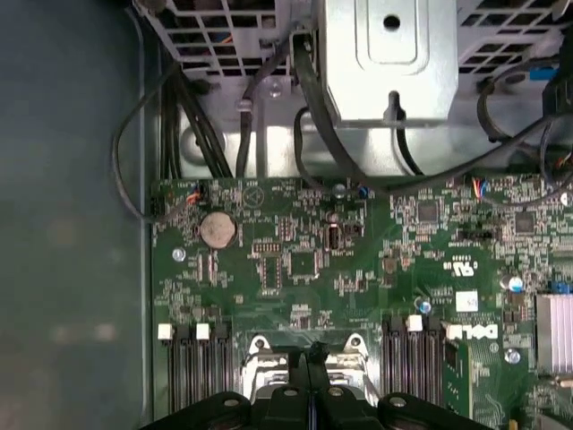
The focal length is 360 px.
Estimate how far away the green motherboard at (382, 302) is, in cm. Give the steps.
True span ≈ 22.8 cm
Edge pixels: (153, 299), (535, 304)
Apparent span = √((535 − 153)² + (304 − 299)²) = 382 px
Depth = focal length × true span ÷ apparent span = 360 × 22.8 ÷ 382 = 21.5 cm
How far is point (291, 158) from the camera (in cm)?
22.5
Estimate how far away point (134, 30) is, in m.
0.194
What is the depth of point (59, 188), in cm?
12.9
